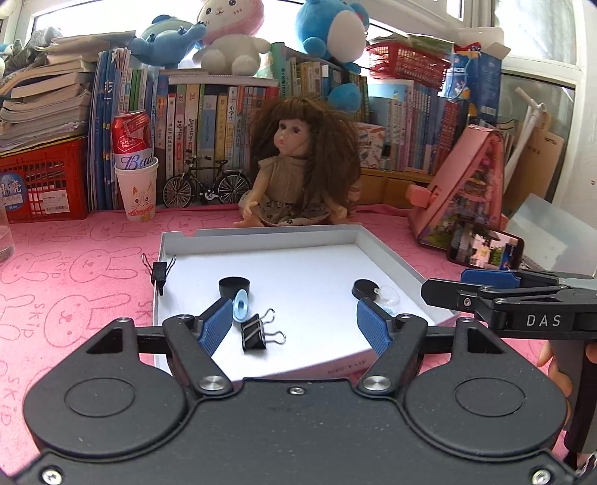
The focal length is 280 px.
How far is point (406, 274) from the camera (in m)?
0.342
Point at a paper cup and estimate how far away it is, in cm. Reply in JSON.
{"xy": [137, 184], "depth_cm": 37.6}
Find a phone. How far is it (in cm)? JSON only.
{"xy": [475, 246], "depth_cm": 42.7}
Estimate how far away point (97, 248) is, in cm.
32.3
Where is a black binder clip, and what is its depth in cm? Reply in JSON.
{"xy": [253, 335], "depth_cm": 23.0}
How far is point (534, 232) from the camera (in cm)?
50.2
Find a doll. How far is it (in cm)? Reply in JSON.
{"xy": [305, 165], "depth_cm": 44.3}
